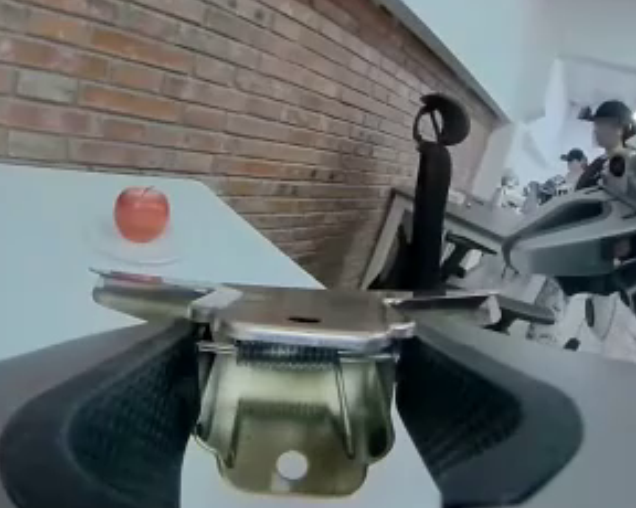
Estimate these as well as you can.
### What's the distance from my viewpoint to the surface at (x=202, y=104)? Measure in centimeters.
72.3 cm.

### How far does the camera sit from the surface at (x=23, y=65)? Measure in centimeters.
41.3 cm.

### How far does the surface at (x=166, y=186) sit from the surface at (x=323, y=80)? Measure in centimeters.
61.2 cm.

